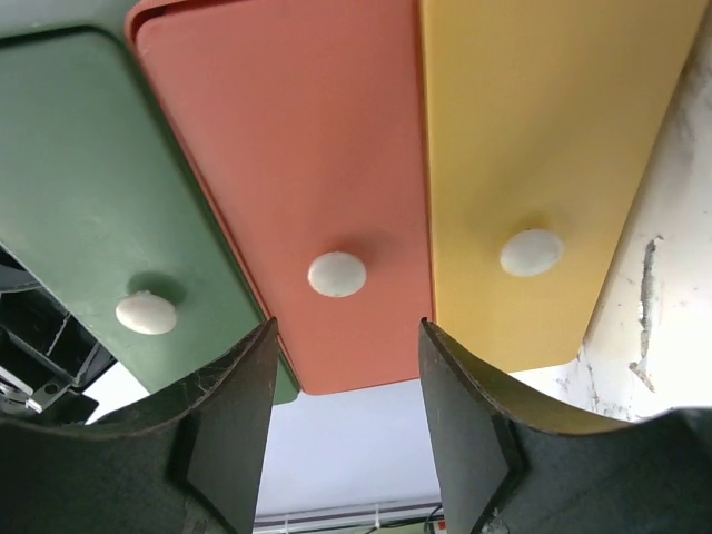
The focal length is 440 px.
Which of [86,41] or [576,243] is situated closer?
[86,41]

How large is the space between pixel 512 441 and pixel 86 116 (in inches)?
4.98

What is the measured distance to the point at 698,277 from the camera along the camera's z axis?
0.431 feet

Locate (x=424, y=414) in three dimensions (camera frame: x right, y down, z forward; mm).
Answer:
(119, 246, 731)

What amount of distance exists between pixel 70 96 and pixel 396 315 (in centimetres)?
13.5

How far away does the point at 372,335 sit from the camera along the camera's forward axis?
0.20 m

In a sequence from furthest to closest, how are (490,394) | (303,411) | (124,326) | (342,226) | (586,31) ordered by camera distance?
1. (303,411)
2. (124,326)
3. (342,226)
4. (586,31)
5. (490,394)

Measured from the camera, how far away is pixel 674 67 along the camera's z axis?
0.367ft

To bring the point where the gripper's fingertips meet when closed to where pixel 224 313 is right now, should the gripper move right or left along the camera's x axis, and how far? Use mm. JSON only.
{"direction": "left", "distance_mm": 50}

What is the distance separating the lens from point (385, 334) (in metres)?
0.20

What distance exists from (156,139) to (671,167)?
0.511ft

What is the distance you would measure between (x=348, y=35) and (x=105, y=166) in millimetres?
79

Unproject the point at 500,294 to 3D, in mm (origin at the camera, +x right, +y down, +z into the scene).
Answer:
(59, 11, 174)

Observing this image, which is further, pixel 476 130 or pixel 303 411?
pixel 303 411

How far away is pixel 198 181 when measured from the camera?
13.5 cm

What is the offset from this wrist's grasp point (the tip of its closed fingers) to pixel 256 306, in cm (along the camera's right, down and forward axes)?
(-3.7, -0.5, 2.7)

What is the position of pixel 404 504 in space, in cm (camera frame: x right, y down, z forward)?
(9.3, 43.6, 79.8)

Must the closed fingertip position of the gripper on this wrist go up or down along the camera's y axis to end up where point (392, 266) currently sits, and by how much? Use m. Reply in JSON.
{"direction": "up", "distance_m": 0.021}

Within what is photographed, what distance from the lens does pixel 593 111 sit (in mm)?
119

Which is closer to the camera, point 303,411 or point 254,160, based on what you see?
point 254,160

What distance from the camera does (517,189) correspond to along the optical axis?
0.14 m

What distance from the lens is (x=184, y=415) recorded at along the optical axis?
7.1 centimetres

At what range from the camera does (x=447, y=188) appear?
13.8cm

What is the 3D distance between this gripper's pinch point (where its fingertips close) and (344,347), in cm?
5.4

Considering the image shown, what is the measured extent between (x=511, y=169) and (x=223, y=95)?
0.09m

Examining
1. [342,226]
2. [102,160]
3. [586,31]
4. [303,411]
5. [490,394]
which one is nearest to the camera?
[490,394]

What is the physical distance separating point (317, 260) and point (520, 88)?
8.4cm
